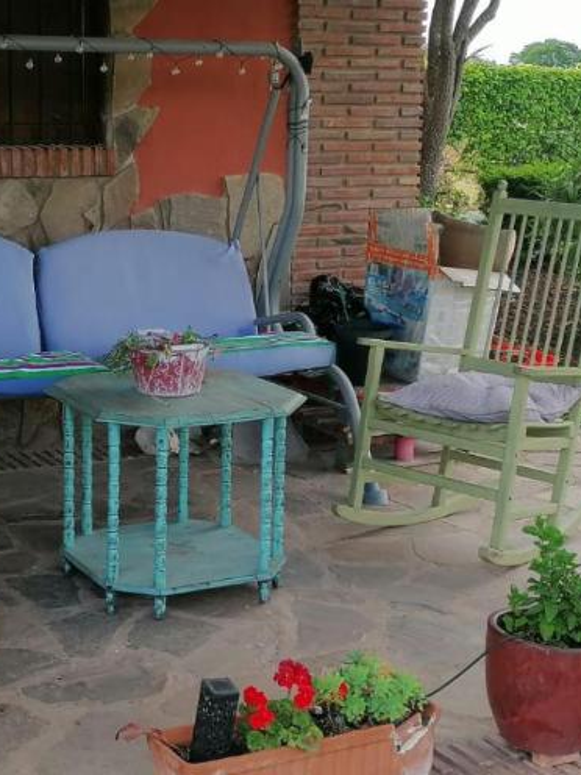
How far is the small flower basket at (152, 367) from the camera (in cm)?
374.2
